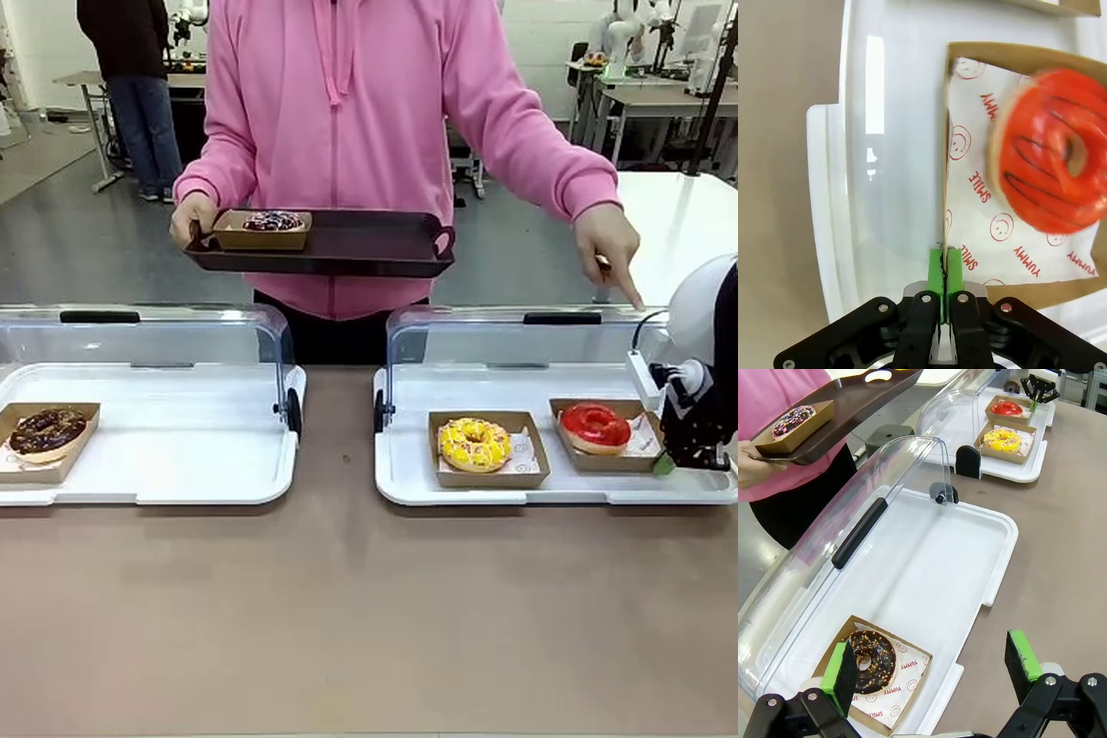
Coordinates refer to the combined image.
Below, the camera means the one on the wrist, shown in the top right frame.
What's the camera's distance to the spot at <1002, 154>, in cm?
~12.5cm
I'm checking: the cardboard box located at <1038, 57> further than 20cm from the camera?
no
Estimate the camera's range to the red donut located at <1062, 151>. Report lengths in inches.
~4.7in
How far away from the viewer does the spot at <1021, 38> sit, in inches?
~6.0in
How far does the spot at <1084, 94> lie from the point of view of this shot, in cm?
~11.7cm
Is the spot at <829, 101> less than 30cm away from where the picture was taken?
yes
